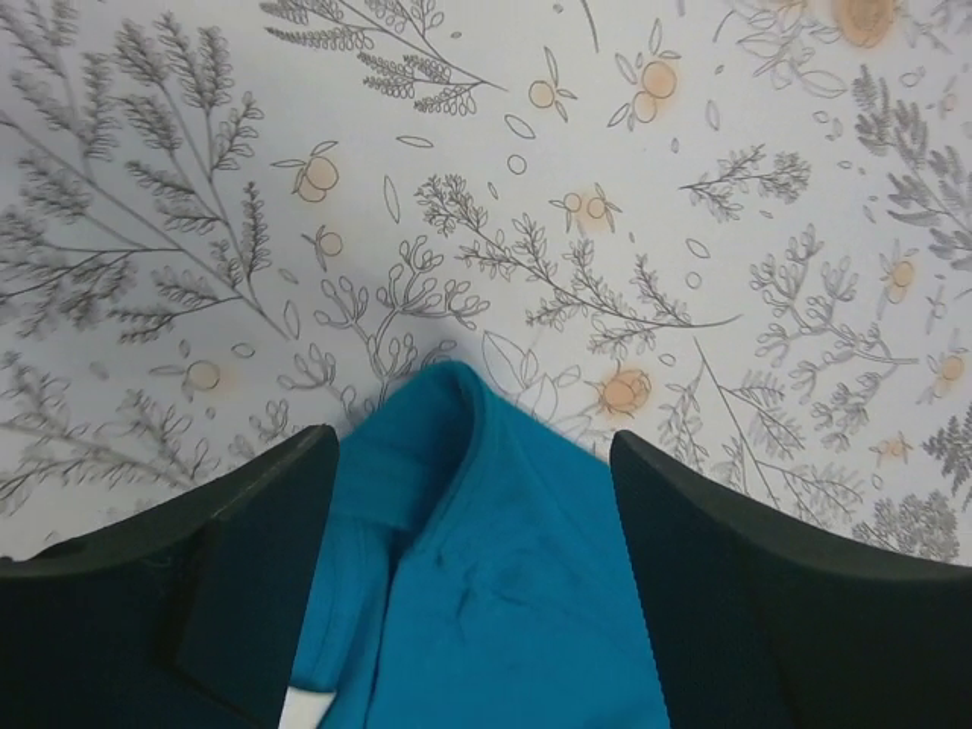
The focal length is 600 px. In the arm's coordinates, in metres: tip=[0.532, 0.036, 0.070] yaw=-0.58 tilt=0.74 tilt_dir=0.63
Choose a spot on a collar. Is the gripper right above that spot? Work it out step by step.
Collar: pixel (441, 404)
Where the gripper would land: (426, 399)
Gap right in the picture ≈ 0.005 m
Gap up in the picture ≈ -0.002 m
Picture right, in the arm's axes = (cos(yaw), sin(yaw)) = (cos(-0.58), sin(-0.58)) = (0.836, -0.548)
Picture up, in the arm's axes = (-sin(yaw), cos(yaw)) = (0.548, 0.836)
Move = gap right × picture right + gap up × picture up = 0.005 × (0.836, -0.548) + (-0.002) × (0.548, 0.836) = (0.003, -0.004) m
New position = tip + move = (0.532, 0.036) + (0.003, -0.004) = (0.535, 0.032) m
Length of the move = √(0.003² + (-0.004)²) = 0.005 m
Lined up (within 0.02 m)? 0.005 < 0.02, so yes
